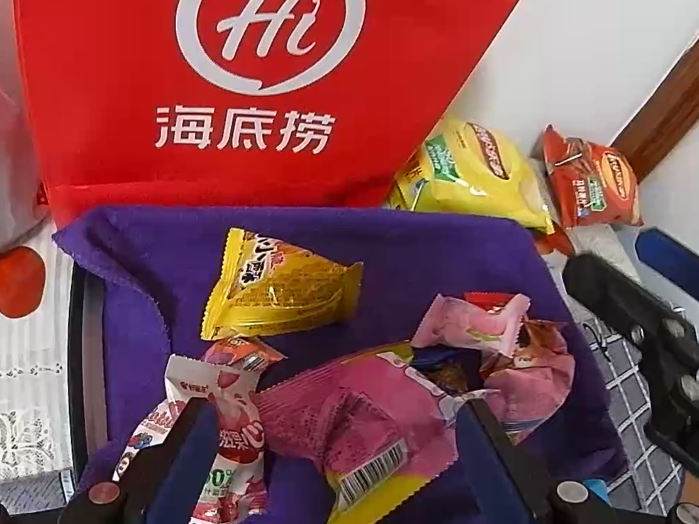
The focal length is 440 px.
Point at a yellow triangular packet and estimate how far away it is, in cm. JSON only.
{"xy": [281, 287], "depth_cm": 22.2}
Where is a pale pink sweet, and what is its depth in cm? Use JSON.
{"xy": [471, 326], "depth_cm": 25.9}
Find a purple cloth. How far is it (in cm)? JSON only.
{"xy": [415, 254], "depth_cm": 31.7}
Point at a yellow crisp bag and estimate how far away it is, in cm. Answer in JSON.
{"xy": [473, 176], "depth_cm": 34.2}
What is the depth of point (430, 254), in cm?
32.2
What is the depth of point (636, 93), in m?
0.452
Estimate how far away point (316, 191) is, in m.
0.269
